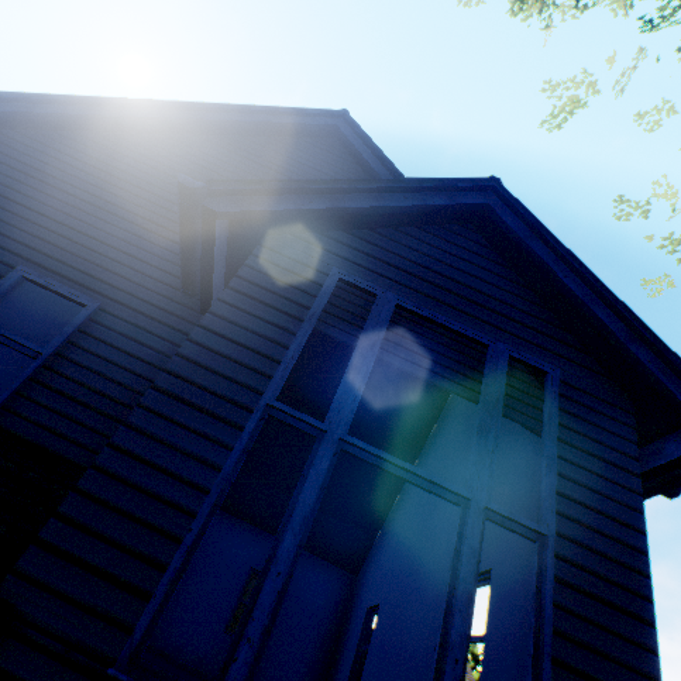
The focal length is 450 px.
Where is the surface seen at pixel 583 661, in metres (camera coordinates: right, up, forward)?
(1.62, -2.13, 3.25)

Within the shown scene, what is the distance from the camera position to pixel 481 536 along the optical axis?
3575 millimetres

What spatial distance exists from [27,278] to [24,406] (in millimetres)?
1585

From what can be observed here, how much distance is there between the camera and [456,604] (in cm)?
322

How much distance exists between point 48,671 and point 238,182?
12.0 feet

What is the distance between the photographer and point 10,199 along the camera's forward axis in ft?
18.0

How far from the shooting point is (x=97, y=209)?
5759 millimetres

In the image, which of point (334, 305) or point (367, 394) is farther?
point (367, 394)

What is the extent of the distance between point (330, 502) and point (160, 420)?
10814 millimetres

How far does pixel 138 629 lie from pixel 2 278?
13.5 ft

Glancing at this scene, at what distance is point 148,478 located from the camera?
3.15m

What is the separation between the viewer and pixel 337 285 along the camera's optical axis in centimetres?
609

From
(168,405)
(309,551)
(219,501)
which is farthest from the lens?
(309,551)

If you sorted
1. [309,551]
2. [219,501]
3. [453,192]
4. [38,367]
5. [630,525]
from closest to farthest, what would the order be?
[219,501], [630,525], [38,367], [453,192], [309,551]

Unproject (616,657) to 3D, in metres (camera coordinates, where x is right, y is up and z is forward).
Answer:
(1.89, -2.15, 3.32)

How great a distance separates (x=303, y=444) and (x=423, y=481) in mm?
9676

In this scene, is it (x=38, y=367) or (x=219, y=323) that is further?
(x=38, y=367)

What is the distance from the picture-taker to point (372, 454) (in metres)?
3.69

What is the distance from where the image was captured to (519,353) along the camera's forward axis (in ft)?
15.2

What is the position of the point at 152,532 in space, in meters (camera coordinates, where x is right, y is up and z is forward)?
(-1.20, -1.21, 2.99)

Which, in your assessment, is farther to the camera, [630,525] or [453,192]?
[453,192]

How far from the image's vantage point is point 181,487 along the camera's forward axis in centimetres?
317

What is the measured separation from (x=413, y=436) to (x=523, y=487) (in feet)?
19.5
